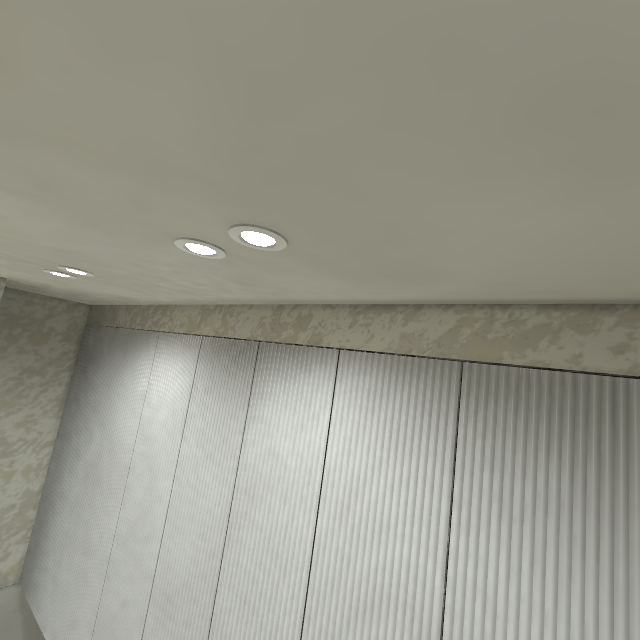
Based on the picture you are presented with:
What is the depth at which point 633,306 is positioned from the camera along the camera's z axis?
526 mm

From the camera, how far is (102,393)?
1.579 metres

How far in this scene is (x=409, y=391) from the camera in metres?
0.706

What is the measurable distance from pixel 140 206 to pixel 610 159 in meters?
0.497

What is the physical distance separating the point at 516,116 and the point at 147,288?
111.2cm

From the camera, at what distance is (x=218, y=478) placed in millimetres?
991

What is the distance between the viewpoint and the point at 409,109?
0.698 ft

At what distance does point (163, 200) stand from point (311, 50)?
11.42 inches

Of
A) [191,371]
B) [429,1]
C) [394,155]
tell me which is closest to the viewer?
[429,1]

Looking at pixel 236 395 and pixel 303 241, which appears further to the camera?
pixel 236 395

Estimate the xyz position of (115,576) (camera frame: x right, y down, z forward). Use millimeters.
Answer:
(-778, 976, 1199)

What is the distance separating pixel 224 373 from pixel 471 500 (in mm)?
795

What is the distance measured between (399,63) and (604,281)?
46.1 cm

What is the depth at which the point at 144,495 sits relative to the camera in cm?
119.8

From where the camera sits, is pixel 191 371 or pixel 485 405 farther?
pixel 191 371

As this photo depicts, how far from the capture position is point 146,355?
55.33 inches

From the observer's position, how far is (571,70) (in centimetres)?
17.3

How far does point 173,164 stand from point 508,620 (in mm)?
840

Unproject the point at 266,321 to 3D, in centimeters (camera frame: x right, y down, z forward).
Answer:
(-17.3, 0.5, 102.0)

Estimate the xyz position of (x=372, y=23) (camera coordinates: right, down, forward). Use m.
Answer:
(0.027, -0.154, 0.164)

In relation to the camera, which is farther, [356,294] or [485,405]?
[356,294]

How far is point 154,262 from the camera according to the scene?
70.9cm

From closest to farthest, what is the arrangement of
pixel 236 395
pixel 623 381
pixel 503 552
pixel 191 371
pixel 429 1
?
1. pixel 429 1
2. pixel 623 381
3. pixel 503 552
4. pixel 236 395
5. pixel 191 371
